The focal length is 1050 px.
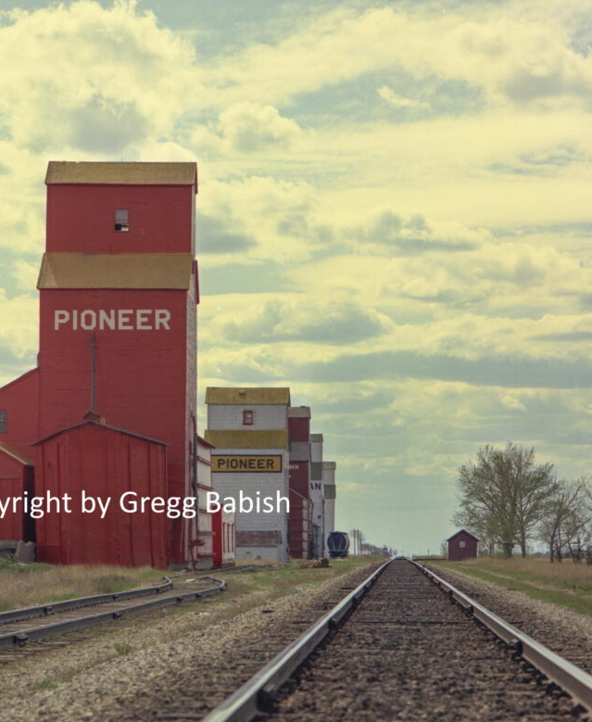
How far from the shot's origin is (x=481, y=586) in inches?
1023

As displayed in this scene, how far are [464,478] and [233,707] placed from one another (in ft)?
222

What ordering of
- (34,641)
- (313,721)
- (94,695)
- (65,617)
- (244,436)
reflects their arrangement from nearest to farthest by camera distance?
(313,721)
(94,695)
(34,641)
(65,617)
(244,436)

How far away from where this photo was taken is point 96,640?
12152 mm

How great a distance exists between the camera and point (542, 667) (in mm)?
8239

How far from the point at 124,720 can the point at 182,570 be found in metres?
31.5

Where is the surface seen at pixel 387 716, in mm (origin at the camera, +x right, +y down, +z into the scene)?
(550, 2131, 6240)

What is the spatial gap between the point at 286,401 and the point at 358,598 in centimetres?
5312

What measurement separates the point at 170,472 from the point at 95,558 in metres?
4.44

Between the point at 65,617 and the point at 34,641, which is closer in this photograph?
the point at 34,641

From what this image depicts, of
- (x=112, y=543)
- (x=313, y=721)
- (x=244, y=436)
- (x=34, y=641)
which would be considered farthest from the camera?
(x=244, y=436)

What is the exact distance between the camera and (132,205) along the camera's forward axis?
1575 inches

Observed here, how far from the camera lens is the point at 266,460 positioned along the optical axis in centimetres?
6805

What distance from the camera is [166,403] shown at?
123ft

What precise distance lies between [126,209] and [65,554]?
524 inches

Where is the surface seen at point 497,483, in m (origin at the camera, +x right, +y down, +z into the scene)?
(13.51, 8.18, 70.30)

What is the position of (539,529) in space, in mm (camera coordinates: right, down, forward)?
(17067, 11810, 73469)

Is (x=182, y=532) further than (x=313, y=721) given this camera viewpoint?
Yes

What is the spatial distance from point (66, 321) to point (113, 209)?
4.83 m

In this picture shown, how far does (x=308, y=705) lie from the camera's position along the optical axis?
21.9 feet

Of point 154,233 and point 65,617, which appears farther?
point 154,233

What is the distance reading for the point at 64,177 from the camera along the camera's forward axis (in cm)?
4031

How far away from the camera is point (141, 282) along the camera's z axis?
3846 centimetres
